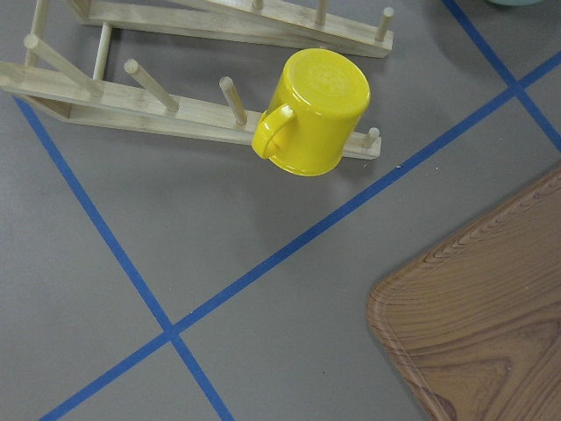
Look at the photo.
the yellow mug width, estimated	0.062 meters
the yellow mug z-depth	0.277 meters
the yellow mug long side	0.094 meters
